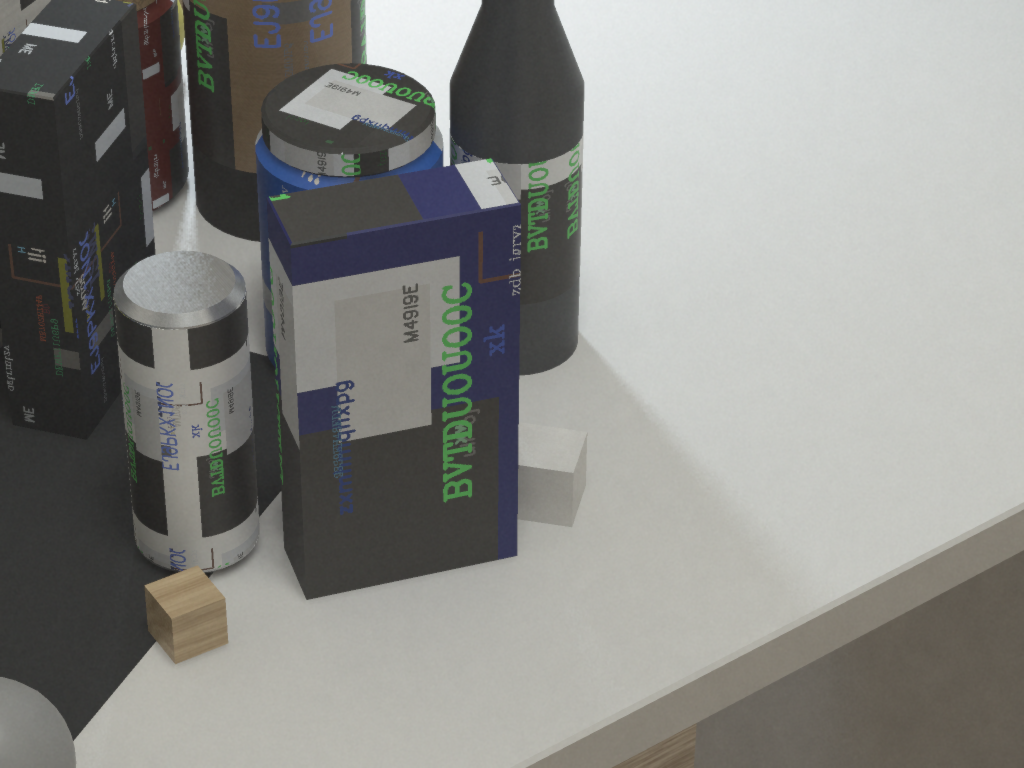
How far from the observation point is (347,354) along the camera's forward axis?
1.15 metres

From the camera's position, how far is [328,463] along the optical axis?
1179mm

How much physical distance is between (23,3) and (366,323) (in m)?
0.26

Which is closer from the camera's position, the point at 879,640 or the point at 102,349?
the point at 102,349

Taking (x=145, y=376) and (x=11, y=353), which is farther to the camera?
(x=11, y=353)

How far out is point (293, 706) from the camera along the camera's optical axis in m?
1.17

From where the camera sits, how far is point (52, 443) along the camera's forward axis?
130.2 centimetres

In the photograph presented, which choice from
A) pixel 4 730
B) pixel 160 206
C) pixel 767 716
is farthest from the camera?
pixel 767 716

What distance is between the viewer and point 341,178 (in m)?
1.26

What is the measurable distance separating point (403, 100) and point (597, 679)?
10.98 inches

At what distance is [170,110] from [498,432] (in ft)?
1.06

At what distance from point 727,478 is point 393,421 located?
182 mm

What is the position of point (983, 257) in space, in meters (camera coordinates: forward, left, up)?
(1.431, -0.232, 0.062)

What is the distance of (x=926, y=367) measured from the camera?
1356 millimetres

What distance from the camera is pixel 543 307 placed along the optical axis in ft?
4.36

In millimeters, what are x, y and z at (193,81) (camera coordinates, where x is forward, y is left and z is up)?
(1409, 154, 146)

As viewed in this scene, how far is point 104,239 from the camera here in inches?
50.39
